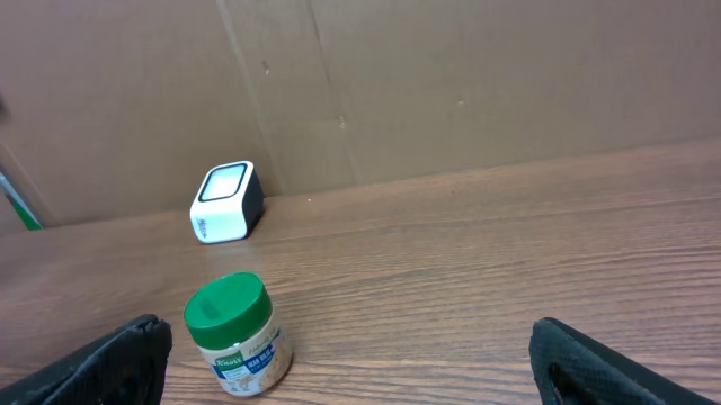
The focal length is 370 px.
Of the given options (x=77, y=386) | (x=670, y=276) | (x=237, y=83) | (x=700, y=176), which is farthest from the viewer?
(x=237, y=83)

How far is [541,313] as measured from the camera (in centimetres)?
31.3

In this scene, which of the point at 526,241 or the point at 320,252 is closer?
the point at 526,241

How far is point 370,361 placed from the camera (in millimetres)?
309

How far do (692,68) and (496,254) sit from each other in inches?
15.39

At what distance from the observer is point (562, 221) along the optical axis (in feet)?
1.38

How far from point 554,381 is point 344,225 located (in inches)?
17.92

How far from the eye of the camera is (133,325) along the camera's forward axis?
0.08 metres

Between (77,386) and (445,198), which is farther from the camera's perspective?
(445,198)

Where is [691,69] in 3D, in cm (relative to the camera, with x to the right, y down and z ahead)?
(44.8, -17.7, 48.6)

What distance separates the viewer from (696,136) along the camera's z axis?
52.2 centimetres

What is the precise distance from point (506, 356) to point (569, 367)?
0.23 metres

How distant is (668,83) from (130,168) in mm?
944

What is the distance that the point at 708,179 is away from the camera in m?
0.43

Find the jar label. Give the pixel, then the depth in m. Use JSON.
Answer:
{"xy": [250, 360], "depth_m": 0.283}

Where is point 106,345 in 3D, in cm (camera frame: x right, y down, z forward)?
(-5.0, 2.9, 7.3)

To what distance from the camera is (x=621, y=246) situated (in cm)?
36.2

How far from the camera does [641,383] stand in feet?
0.20
